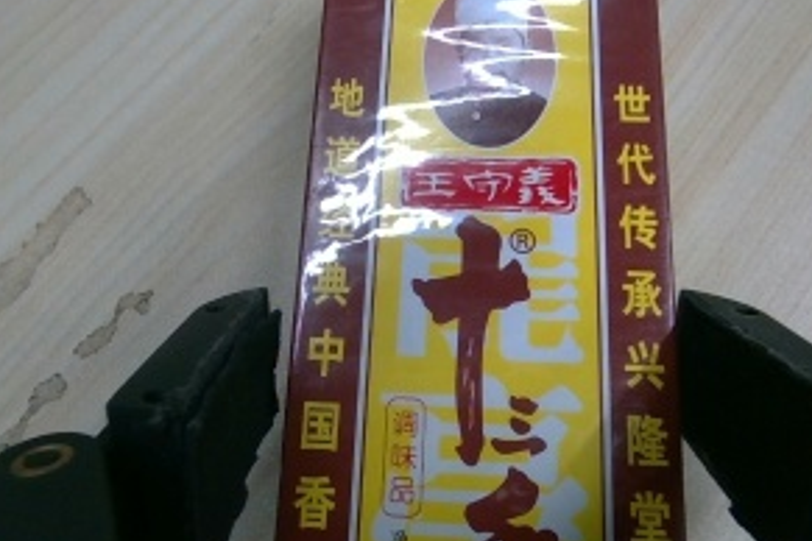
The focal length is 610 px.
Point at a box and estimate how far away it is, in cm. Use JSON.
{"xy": [481, 506], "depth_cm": 8.7}
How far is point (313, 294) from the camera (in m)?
0.087
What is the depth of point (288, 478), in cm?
7.9
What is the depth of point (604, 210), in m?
0.096
